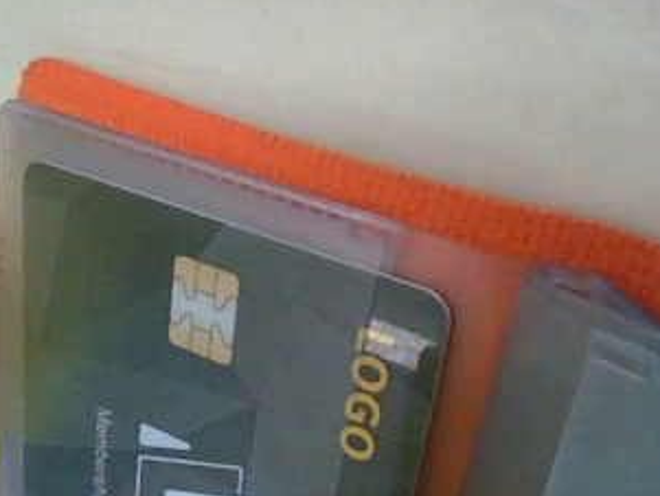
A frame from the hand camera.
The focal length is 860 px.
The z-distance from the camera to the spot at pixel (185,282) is 0.103 m.
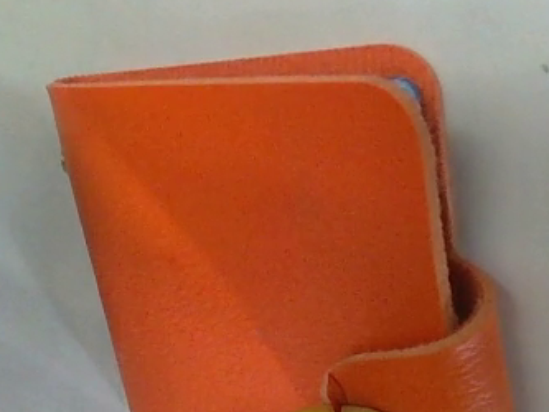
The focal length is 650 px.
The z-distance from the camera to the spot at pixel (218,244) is 0.103 m.
